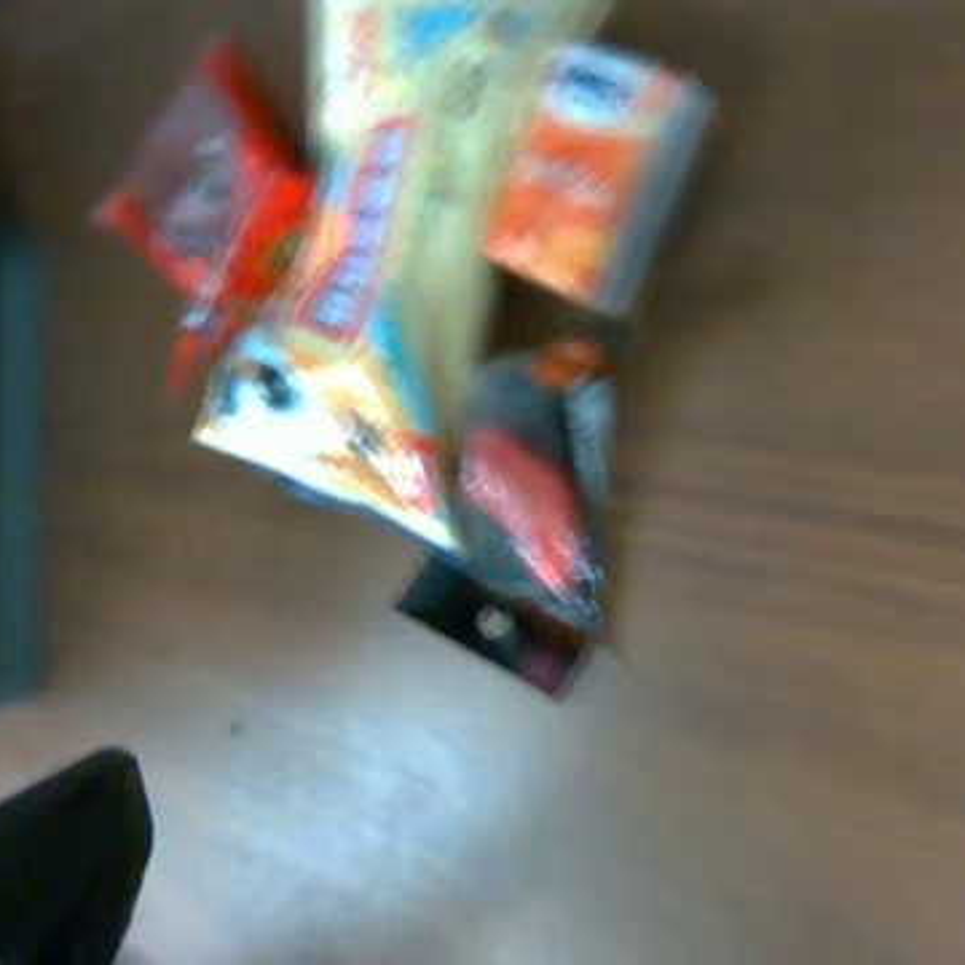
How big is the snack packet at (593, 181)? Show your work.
True size ≈ 7.4 cm
Edges: (550, 288), (642, 62)
Size in pixels = √((642 − 550)² + (288 − 62)²) = 244 px
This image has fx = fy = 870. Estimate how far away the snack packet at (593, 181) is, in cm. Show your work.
Depth = focal length × true size ÷ size in pixels = 870 × 7.4 ÷ 244 = 26.4 cm
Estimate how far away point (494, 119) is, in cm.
29.8
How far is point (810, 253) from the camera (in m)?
0.264
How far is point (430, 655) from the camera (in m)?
0.361
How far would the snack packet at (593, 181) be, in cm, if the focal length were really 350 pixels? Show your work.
Depth = focal length × true size ÷ size in pixels = 350 × 7.4 ÷ 244 = 10.6 cm
